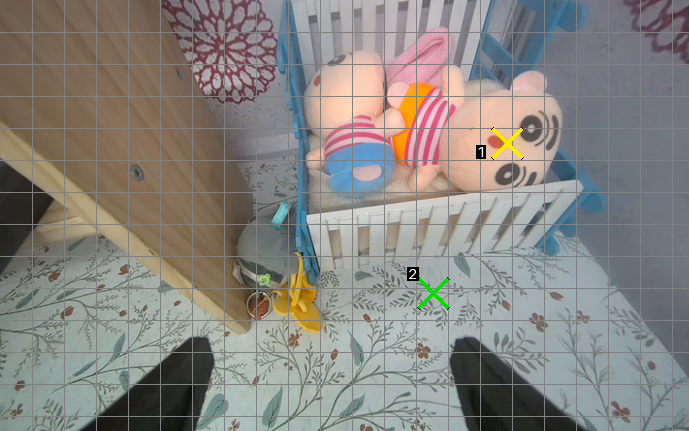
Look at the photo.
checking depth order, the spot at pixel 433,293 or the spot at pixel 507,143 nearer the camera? The spot at pixel 507,143
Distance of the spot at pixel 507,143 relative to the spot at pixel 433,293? Approx. 16.9 cm
